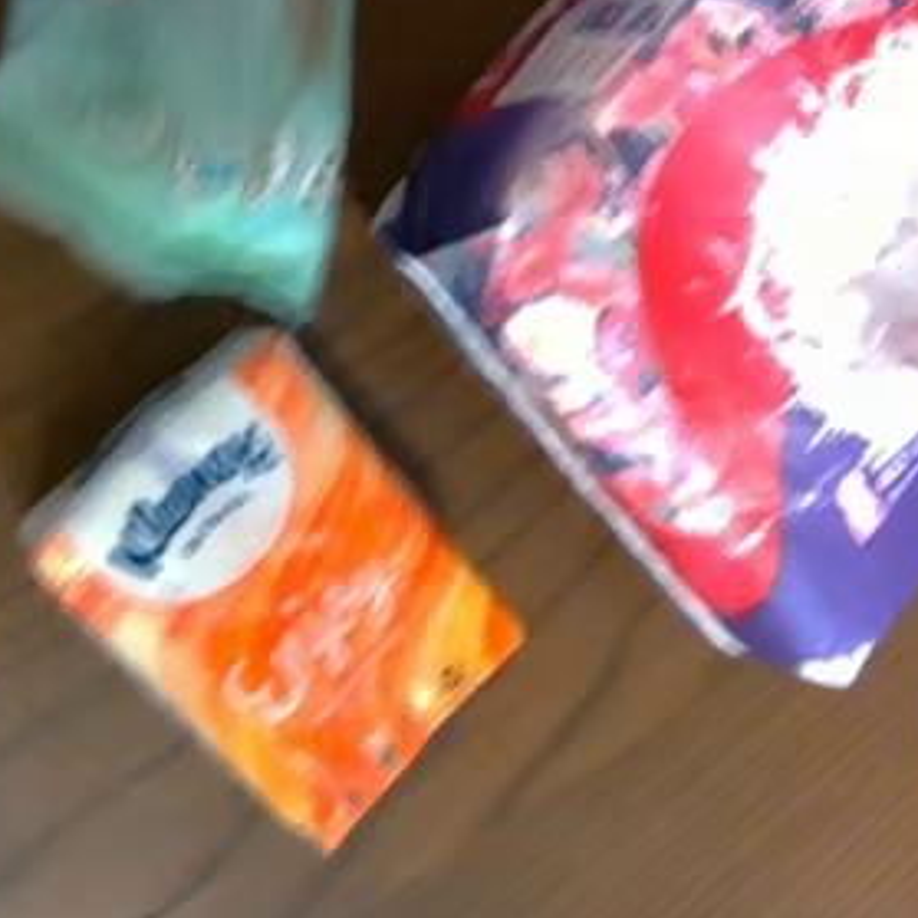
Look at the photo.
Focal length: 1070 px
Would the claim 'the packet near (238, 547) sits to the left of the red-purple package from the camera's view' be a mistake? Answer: no
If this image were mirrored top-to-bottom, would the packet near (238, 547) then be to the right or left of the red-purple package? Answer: left
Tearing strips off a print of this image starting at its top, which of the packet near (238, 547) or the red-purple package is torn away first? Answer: the red-purple package
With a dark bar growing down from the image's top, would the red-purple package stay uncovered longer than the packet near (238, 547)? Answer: no
